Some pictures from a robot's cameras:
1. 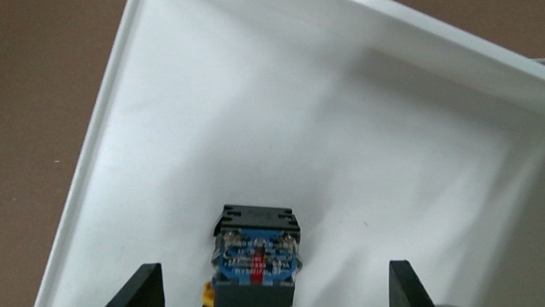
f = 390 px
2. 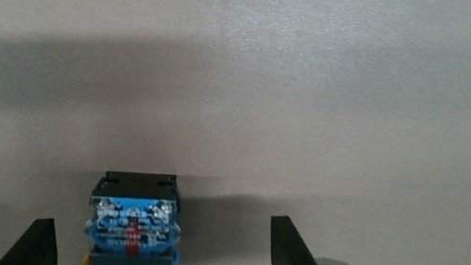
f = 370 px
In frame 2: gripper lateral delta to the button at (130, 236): left 0.011 m
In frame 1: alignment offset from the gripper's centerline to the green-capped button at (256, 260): left 0.008 m, then up 0.004 m
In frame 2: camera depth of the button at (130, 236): 0.139 m
